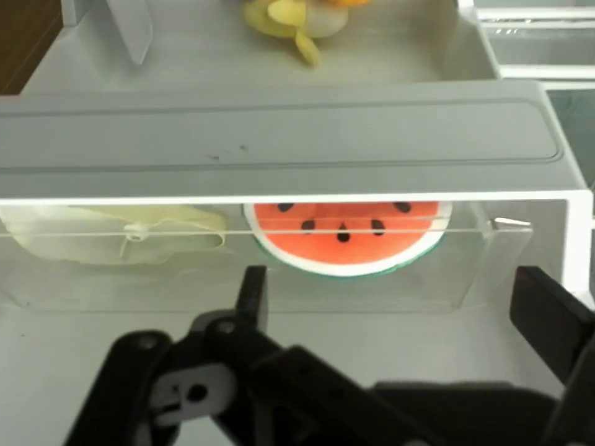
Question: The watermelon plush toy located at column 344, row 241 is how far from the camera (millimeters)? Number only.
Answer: 286

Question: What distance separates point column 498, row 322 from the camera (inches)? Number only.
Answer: 13.1

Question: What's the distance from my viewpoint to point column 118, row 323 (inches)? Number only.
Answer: 14.1

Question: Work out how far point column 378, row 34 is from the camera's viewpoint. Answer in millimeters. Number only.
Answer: 590

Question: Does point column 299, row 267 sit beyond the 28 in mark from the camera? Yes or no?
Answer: No.

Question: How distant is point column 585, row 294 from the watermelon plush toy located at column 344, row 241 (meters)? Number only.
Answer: 0.143

